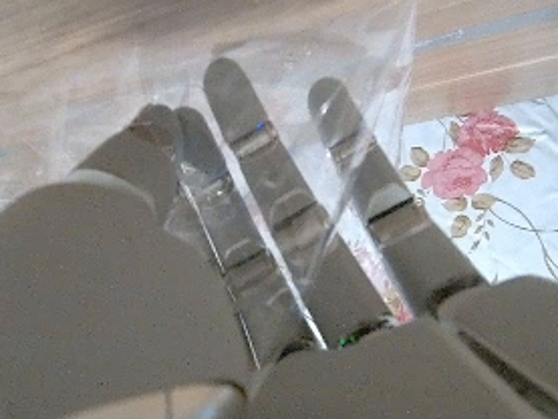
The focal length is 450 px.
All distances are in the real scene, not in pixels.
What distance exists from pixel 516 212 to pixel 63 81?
45.9 cm

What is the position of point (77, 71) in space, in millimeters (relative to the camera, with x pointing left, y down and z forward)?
(90, -56, 195)

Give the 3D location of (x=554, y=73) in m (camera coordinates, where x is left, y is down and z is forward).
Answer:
(-0.209, -0.094, 0.382)

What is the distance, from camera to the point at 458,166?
51.6 cm

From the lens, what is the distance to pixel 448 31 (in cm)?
24.2

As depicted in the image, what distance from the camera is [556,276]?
49.1cm

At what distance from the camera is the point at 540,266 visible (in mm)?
495

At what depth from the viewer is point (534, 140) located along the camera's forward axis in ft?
1.63

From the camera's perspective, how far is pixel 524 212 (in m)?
0.50

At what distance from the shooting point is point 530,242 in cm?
49.8

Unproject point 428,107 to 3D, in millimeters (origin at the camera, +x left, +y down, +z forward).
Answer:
(-133, -84, 437)

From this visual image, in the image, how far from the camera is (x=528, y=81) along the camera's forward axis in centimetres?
39.6

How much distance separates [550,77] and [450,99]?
7.3 cm

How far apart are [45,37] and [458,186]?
451 millimetres

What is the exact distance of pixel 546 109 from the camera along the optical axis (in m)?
0.49

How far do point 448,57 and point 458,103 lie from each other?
0.546ft
